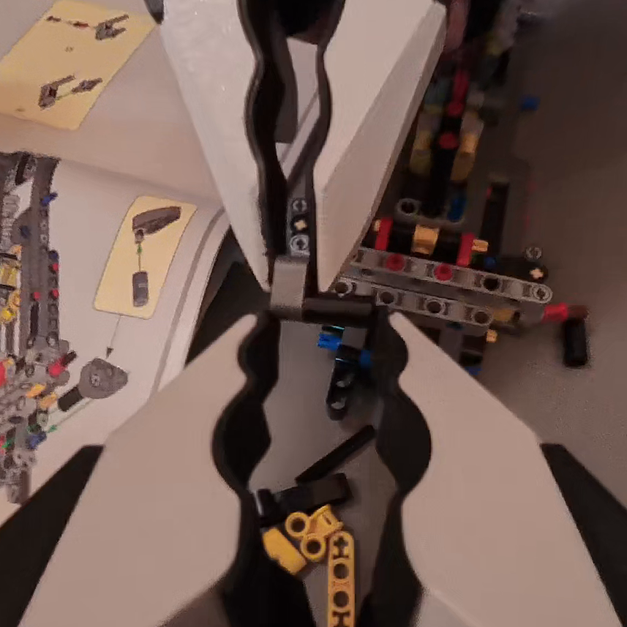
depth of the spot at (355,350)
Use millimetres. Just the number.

188

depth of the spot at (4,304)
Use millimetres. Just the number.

212

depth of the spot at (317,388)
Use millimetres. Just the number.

203

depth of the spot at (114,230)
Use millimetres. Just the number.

213

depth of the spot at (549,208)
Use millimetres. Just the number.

240

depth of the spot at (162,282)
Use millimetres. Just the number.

199

